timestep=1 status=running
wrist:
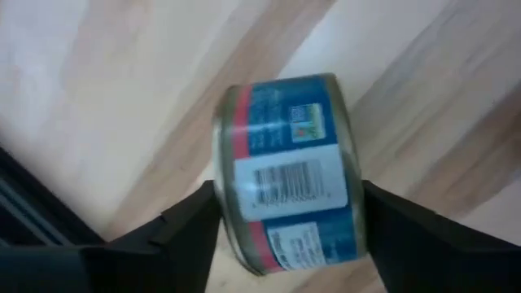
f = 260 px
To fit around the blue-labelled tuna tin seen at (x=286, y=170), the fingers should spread 0.04 m.
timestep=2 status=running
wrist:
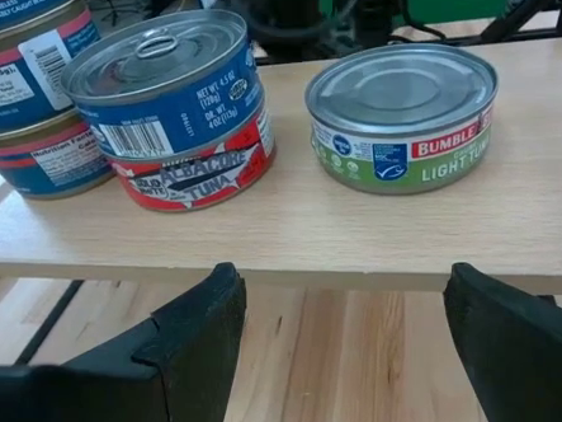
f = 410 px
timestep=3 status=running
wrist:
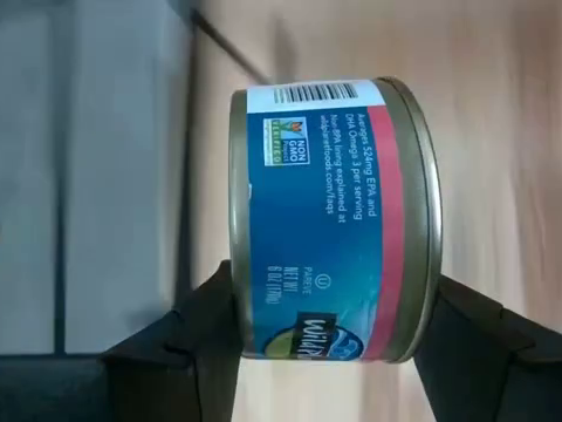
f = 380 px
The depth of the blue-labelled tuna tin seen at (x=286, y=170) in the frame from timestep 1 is 0.08 m.
